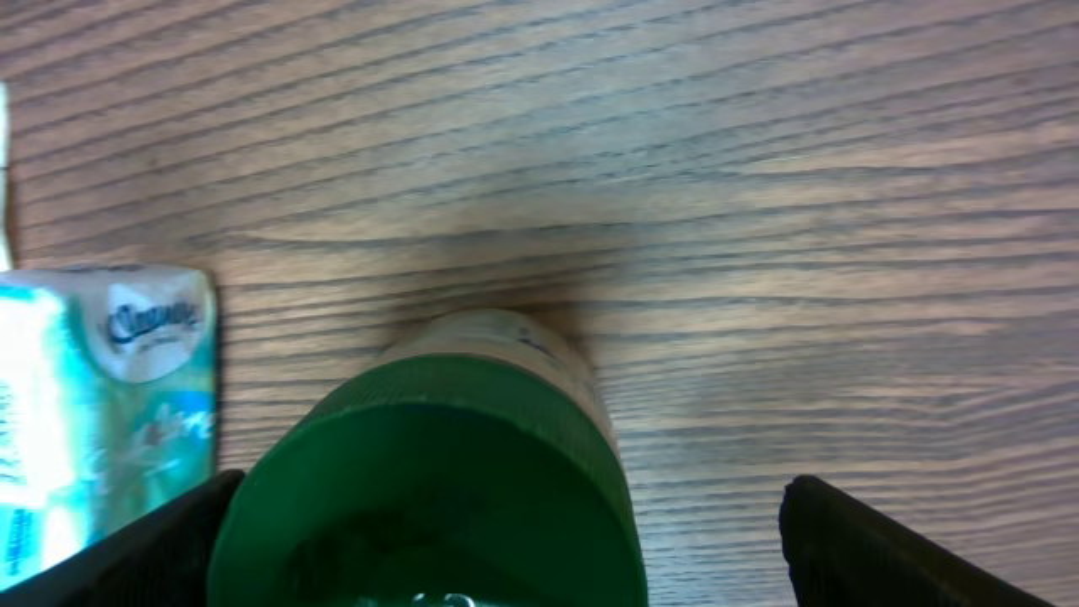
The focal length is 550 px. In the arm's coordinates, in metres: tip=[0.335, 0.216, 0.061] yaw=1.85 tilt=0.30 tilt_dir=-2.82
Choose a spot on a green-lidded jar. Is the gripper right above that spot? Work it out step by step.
Green-lidded jar: at (435, 496)
Spot straight below the gripper: (533, 501)
Offset right in the image ≈ -0.012 m
Offset up in the image ≈ 0.014 m
Image right, in the arm's axes = (cos(yaw), sin(yaw)) = (cos(1.85), sin(1.85)) = (-0.276, 0.961)
Image up, in the arm's axes = (-sin(yaw), cos(yaw)) = (-0.961, -0.276)
Move = offset right * image right + offset up * image up = -0.012 * (-0.276, 0.961) + 0.014 * (-0.961, -0.276) = (-0.010, -0.015) m
Target = tip + move = (0.335, 0.216) + (-0.010, -0.015) = (0.325, 0.201) m
Length of the move = sqrt((-0.010)^2 + (-0.015)^2) = 0.018 m
Lined up (within 0.02 m)? 0.018 < 0.02, so yes
